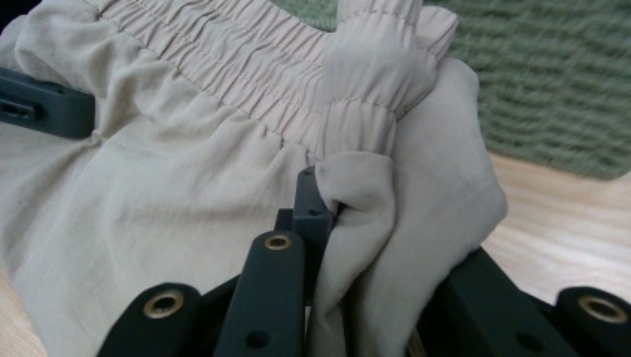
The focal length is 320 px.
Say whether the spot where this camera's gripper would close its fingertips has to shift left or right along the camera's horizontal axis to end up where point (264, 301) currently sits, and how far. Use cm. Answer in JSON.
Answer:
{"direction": "left", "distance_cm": 1.8}

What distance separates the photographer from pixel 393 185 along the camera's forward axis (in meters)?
0.074

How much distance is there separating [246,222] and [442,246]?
7.0cm

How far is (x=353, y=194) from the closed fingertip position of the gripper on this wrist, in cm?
3.9

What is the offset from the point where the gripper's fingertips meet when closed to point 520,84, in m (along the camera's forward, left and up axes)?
(0.051, -0.095, 0.054)

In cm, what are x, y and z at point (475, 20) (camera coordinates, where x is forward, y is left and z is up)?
(15.4, -7.7, 7.6)

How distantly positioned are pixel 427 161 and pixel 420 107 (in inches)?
0.56

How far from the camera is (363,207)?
74mm

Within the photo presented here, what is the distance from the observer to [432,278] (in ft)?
0.215

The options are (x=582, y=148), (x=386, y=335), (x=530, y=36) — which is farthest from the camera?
(x=582, y=148)

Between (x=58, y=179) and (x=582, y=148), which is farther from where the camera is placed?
(x=582, y=148)

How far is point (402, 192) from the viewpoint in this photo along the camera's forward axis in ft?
0.241

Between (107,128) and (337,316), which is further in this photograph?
(107,128)

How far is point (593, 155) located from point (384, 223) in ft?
0.559

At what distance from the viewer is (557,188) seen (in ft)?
0.609

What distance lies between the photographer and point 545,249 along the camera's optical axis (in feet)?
0.553

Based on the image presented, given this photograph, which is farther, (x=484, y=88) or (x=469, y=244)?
(x=484, y=88)

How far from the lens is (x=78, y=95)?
13.8cm

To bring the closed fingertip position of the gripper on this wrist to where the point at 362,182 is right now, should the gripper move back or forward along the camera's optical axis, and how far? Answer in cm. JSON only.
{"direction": "back", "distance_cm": 4.0}

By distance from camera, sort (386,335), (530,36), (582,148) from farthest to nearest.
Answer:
(582,148) > (530,36) > (386,335)

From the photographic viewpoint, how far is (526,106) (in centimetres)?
17.0

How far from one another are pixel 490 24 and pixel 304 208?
13.7 cm

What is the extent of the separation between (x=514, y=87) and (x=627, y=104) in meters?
0.046

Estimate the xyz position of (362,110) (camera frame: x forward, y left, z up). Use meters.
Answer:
(0.076, -0.011, 0.016)

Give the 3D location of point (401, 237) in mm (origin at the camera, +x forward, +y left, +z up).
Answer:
(70, -19, -13)

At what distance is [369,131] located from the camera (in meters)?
0.076

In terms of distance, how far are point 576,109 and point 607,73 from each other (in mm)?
21
